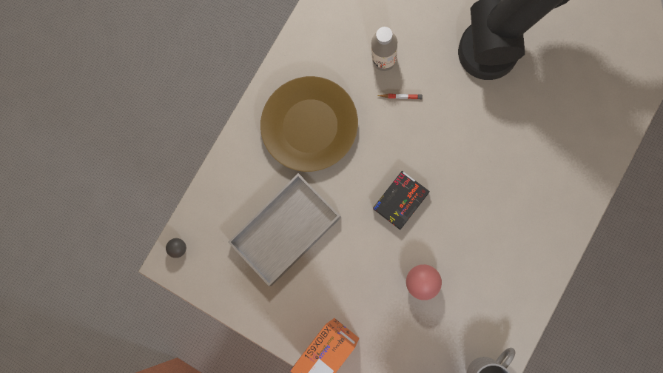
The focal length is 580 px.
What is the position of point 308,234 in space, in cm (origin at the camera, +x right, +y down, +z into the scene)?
(-4.6, 9.7, 116.2)

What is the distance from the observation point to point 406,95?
1.183 m

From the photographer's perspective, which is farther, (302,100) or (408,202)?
(302,100)

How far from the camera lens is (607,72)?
1163 mm

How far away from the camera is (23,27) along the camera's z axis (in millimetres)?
2077

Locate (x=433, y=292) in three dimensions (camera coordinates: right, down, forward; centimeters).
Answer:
(18.8, 19.5, 107.1)

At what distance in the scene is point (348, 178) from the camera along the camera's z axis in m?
1.176

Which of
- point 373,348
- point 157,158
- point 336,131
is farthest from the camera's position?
point 157,158

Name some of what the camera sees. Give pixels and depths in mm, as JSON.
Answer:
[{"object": "ball", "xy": [175, 248], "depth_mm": 1145}, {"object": "mug", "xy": [489, 361], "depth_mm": 1033}, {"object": "tray", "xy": [284, 229], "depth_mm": 1168}]

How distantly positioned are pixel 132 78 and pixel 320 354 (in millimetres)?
1401

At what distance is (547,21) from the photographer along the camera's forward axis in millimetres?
1191

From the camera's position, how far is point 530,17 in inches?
37.78

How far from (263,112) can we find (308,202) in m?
0.205

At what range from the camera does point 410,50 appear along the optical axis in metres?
1.207

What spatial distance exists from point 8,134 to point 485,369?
5.776 ft

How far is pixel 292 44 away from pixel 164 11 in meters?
0.996

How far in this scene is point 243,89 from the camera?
1.963 m

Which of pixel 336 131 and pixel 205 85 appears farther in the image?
pixel 205 85
